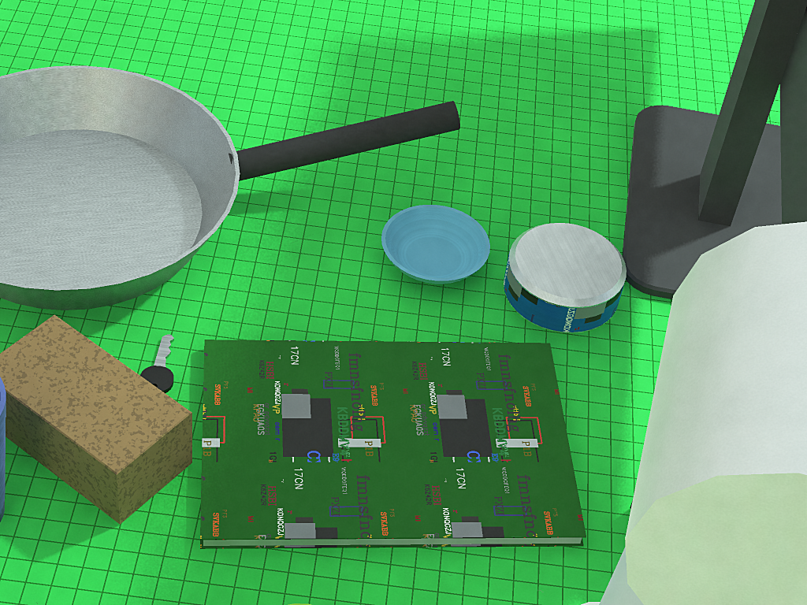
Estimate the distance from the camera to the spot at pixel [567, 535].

948mm

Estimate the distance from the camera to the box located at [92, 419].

923mm

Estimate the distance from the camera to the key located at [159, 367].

1020mm

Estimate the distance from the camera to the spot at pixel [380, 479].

964mm

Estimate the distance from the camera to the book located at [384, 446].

983mm

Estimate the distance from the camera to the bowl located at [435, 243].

1128mm

